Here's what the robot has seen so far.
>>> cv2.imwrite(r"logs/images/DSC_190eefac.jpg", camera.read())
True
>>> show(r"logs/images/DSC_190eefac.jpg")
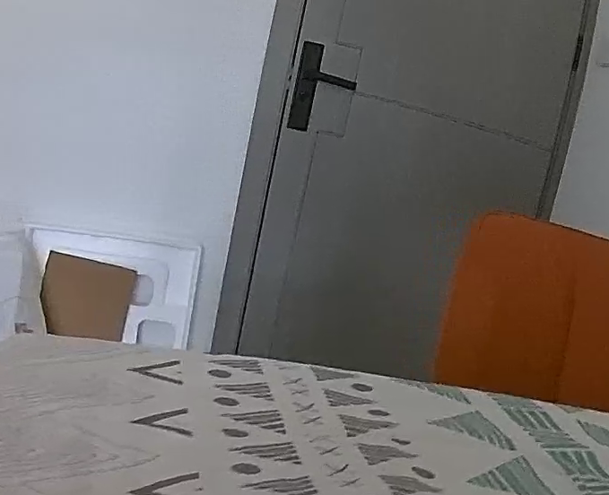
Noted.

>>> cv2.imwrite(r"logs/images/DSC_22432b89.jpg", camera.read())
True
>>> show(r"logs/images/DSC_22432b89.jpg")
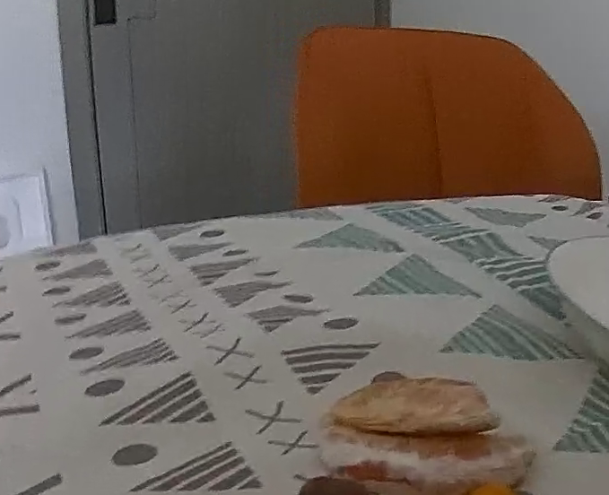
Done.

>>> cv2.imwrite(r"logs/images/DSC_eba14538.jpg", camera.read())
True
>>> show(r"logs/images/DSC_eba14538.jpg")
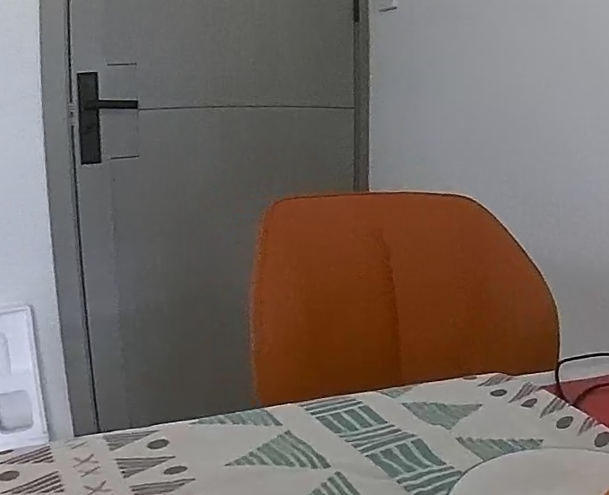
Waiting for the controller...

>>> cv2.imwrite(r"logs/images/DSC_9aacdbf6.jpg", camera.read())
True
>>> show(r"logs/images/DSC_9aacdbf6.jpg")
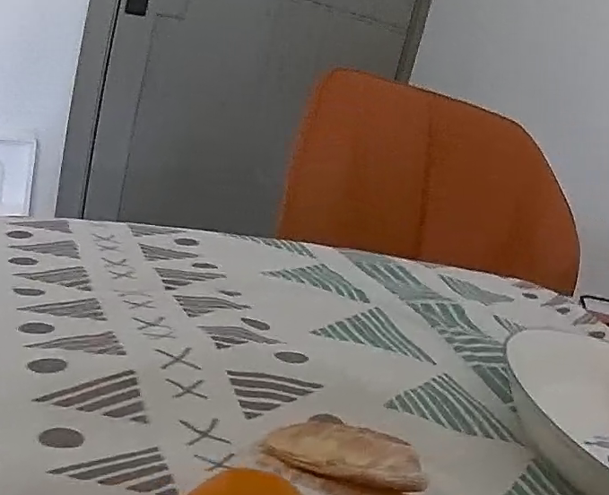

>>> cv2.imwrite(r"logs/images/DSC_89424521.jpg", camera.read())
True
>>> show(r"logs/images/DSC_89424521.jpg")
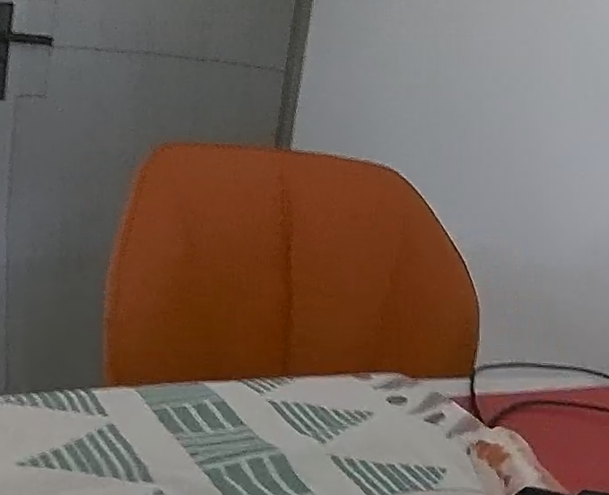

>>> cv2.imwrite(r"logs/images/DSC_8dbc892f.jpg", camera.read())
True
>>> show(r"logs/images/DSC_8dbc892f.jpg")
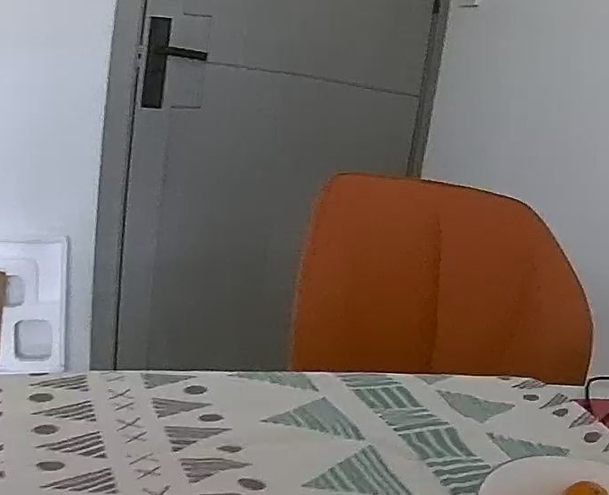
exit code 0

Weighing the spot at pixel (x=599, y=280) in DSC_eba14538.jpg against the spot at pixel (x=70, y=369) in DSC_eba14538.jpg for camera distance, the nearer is the spot at pixel (x=599, y=280) in DSC_eba14538.jpg.
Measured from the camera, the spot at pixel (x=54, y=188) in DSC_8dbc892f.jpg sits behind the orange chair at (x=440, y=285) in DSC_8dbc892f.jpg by 68 centimetres.
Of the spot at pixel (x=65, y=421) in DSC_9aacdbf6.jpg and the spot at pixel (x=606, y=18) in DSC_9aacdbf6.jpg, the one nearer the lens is the spot at pixel (x=65, y=421) in DSC_9aacdbf6.jpg.
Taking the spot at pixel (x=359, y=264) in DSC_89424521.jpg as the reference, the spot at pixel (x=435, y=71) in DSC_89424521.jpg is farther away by 48 centimetres.
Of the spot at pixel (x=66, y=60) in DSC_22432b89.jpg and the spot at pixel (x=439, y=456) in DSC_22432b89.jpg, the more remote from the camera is the spot at pixel (x=66, y=60) in DSC_22432b89.jpg.
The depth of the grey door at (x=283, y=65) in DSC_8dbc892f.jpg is 173 centimetres.
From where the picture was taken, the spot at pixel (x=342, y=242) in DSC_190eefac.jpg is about 181 centimetres away.
